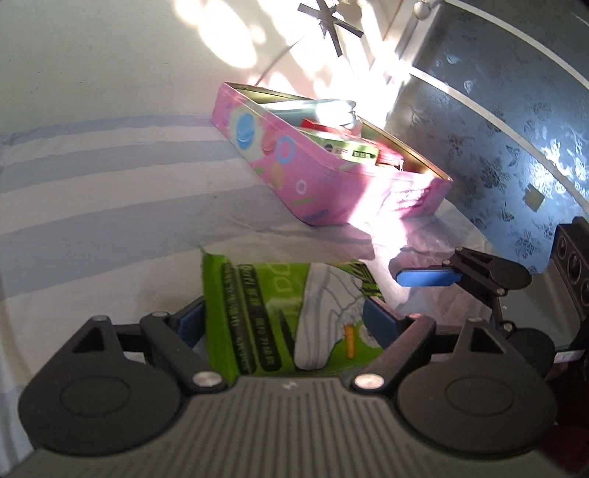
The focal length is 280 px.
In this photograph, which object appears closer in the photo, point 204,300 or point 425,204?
point 204,300

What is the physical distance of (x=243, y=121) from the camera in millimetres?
310

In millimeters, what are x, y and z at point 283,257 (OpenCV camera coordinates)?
(-3, 14, 203)

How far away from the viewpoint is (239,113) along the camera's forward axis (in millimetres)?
316

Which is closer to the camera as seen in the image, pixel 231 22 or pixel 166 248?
pixel 166 248

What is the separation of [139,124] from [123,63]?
97mm

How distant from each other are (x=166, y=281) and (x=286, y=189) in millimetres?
146

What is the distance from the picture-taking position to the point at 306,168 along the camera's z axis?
23.2 centimetres

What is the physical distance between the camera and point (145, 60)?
0.286 metres

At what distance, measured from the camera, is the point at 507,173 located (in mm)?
486

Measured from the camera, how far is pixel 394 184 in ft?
0.880

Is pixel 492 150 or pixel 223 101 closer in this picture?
pixel 223 101

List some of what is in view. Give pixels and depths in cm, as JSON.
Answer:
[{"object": "pale blue-and-white striped cloth", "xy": [92, 191], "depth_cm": 18.1}, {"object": "open pink tin", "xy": [294, 172], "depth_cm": 24.5}]

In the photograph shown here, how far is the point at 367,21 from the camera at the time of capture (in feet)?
1.558

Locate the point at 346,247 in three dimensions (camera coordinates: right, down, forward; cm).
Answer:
(5.2, 0.8, 24.3)

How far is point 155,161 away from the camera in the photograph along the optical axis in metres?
0.245

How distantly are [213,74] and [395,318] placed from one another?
43.7cm

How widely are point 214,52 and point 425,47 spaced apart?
548 millimetres
